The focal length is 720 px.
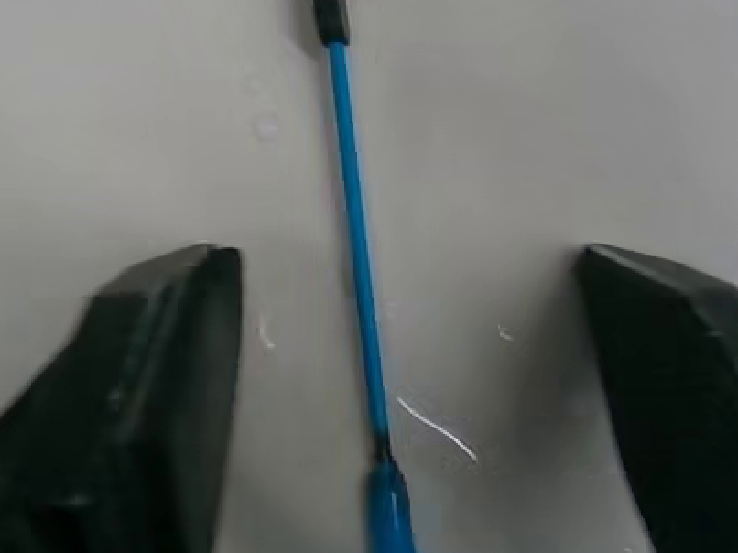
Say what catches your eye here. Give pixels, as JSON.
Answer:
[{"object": "net", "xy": [365, 323]}]

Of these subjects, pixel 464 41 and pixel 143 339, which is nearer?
pixel 143 339

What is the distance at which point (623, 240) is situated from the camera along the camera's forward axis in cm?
9.8

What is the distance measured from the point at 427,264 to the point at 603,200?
2.6 centimetres

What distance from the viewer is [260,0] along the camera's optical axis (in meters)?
0.099

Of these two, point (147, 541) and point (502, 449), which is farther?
point (502, 449)

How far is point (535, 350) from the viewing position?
0.099m

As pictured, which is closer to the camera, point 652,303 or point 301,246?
point 652,303

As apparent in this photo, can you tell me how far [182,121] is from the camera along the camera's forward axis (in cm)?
9.9

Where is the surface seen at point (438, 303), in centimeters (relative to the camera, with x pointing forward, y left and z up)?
(9.9, -1.0, -0.4)

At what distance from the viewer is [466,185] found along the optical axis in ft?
0.329

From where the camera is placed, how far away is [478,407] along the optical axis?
99 millimetres

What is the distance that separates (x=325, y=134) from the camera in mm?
99

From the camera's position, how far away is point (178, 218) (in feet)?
0.325

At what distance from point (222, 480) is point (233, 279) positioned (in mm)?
23

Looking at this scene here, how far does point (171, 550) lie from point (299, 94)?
0.199ft

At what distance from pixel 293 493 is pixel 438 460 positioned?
0.020 m

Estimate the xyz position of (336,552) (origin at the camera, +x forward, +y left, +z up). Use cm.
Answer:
(9.9, 0.5, -3.8)
